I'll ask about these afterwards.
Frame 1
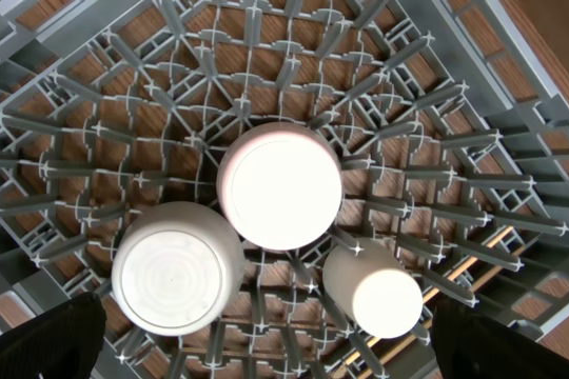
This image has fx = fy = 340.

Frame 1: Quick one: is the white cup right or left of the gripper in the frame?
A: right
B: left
B
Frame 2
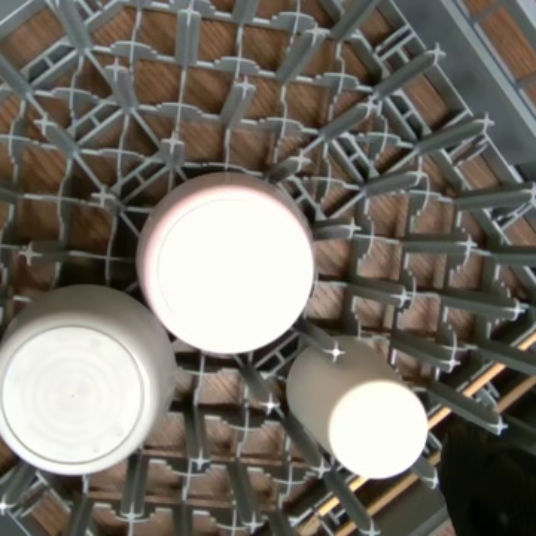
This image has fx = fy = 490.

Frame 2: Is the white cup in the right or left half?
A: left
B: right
B
